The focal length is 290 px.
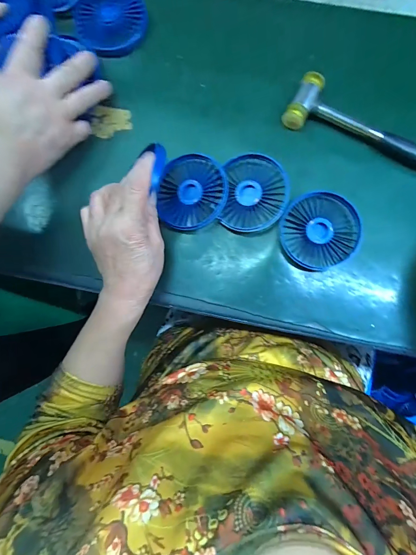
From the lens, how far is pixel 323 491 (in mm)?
179

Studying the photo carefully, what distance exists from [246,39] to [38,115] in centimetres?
26.2

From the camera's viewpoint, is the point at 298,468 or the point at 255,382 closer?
the point at 298,468

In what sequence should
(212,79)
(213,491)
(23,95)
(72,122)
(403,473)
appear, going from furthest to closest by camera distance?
(212,79)
(72,122)
(23,95)
(403,473)
(213,491)

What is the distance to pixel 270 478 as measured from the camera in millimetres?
180

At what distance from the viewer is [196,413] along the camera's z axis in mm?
220

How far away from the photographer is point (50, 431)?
27.5 cm

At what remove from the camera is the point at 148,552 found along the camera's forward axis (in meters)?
0.150

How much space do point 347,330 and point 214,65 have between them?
1.172ft

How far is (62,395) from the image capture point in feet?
0.984

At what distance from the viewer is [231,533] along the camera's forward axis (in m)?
0.154

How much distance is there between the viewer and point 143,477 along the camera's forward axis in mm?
177

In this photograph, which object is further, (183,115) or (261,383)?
(183,115)

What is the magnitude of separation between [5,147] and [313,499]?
0.375 metres

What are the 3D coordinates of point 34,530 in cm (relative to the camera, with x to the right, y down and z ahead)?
(-9.8, 14.2, 16.2)

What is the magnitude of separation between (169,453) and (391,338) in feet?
0.880

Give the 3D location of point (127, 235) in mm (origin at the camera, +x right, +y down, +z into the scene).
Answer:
(-75, -39, 268)

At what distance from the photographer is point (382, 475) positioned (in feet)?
0.660

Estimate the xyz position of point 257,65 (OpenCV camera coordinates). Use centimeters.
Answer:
(6.0, -26.0, 35.3)

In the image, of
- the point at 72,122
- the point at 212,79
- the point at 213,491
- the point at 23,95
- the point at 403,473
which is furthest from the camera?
the point at 212,79

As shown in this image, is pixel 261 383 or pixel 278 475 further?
pixel 261 383

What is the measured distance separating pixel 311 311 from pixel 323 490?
7.19 inches

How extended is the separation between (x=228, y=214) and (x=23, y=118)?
8.94 inches
